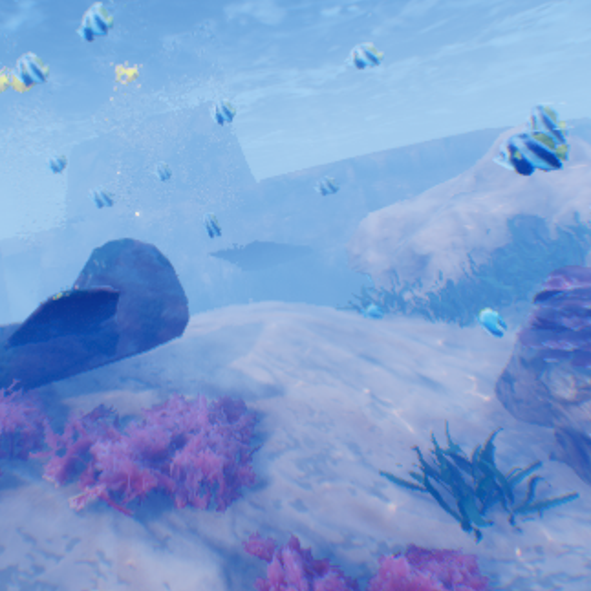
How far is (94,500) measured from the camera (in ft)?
25.2

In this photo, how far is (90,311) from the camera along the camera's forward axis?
7.58 meters

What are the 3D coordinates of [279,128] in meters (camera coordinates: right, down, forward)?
(-1.47, -14.57, 49.44)

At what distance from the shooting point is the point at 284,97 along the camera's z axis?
3773cm

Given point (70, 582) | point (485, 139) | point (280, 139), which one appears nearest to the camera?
point (70, 582)

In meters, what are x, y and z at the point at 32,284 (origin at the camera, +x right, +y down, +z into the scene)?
(-15.78, -0.67, 33.65)

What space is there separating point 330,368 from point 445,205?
8.15 m

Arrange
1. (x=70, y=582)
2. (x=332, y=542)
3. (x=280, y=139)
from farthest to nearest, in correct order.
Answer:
1. (x=280, y=139)
2. (x=332, y=542)
3. (x=70, y=582)

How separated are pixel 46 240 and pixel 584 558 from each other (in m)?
25.5

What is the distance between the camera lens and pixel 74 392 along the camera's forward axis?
9.31m

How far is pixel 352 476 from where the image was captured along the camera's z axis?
924cm

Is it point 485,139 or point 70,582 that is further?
point 485,139

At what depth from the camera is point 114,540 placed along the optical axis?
723 cm

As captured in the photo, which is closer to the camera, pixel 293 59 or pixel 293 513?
pixel 293 513

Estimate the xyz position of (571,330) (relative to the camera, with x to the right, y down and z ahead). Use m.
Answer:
(3.83, 0.37, 9.19)

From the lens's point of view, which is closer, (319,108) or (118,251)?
(118,251)

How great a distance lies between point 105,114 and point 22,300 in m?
12.5

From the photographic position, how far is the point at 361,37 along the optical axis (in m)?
27.7

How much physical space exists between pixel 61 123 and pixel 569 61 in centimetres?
3662

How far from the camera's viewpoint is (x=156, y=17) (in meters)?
20.0

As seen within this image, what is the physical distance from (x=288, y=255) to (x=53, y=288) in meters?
10.4

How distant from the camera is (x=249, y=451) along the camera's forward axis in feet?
30.2

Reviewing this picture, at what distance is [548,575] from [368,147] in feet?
238
